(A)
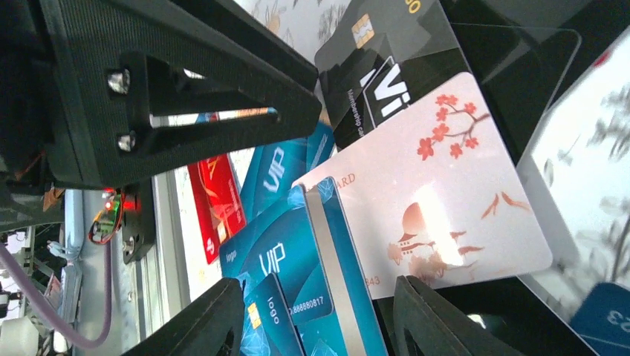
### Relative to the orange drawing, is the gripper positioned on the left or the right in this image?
Left

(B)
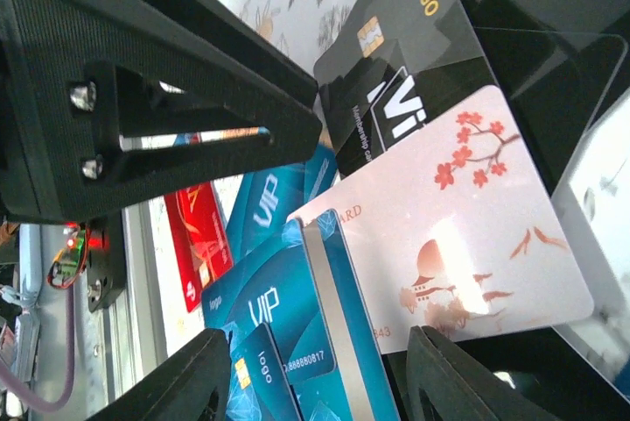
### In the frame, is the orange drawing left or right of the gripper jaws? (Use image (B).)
Right

